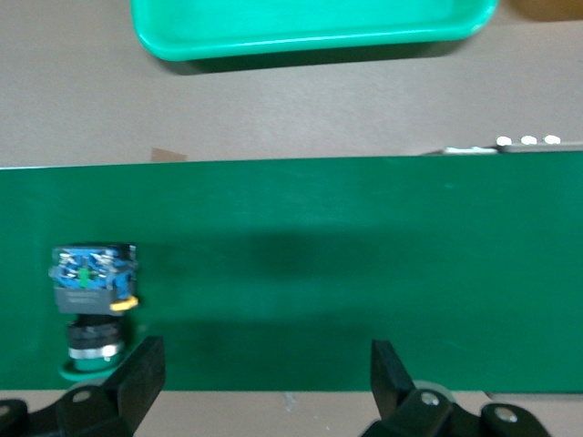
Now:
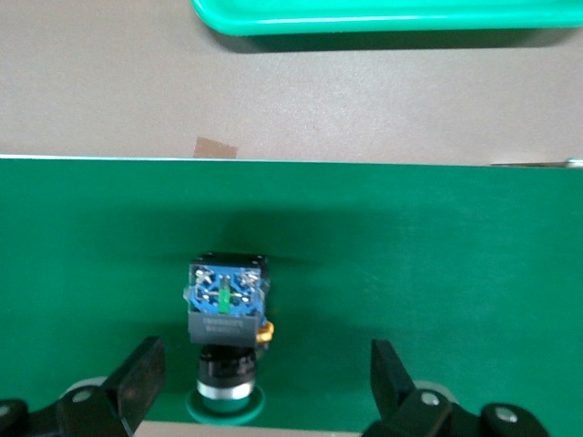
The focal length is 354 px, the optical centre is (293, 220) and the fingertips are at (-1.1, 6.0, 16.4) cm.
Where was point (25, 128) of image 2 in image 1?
[4, 148]
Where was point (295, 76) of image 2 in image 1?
[232, 91]
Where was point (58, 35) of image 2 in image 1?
[30, 67]
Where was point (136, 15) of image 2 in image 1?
[95, 47]
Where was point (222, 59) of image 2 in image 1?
[170, 81]
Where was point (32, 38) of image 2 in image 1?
[8, 71]
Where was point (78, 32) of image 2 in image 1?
[47, 64]
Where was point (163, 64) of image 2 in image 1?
[120, 87]
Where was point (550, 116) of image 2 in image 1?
[451, 114]
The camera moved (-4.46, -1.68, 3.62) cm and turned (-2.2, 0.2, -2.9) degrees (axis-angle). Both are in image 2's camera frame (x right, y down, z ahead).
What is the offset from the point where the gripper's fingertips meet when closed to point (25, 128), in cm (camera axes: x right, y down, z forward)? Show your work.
In image 1: (4, 148)
Lens distortion: small
Without the rotation = (4, 148) rotated by (2.2, -0.2, 2.9) degrees = (4, 119)
Disparity in x = 4 - 25 = -21 px
Pixels from centre = 4 - 293 = -289 px
Depth = (focal length * move right - pixels from centre * move ahead) / disparity = (354 * (-4.46) - (-289) * 3.62) / (-21) = (-1578.84 - (-1046.18)) / (-21) = -532.66 / (-21) = 25.4 cm
Right of the camera ~ -19.6 cm
Down from the camera ~ -6.7 cm
Offset = (right, down, depth) - fingertips = (-19.6, -6.7, 25.4) - (-1.1, 6.0, 16.4) = (-18.5, -12.7, 9.0) cm
Between the fingers? no
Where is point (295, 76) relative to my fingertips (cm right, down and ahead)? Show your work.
In image 1: (232, 91)
Lens distortion: small
Without the rotation = (232, 91) rotated by (2.2, -0.2, 2.9) degrees = (237, 72)
Disparity in x = 237 - 295 = -58 px
Pixels from centre = 237 - 293 = -56 px
Depth = (focal length * move right - pixels from centre * move ahead) / disparity = (354 * (-4.46) - (-56) * 3.62) / (-58) = (-1578.84 - (-202.72)) / (-58) = -1376.12 / (-58) = 23.7 cm
Right of the camera = (x - centre x) * depth / focal length = (295 - 293) * 23.7 / 354 = 0.1 cm
Down from the camera = (y - centre y) * depth / focal length = (76 - 220) * 23.7 / 354 = -9.6 cm
Offset = (right, down, depth) - fingertips = (0.1, -9.6, 23.7) - (-1.1, 6.0, 16.4) = (1.2, -15.6, 7.3) cm
Between the fingers? no
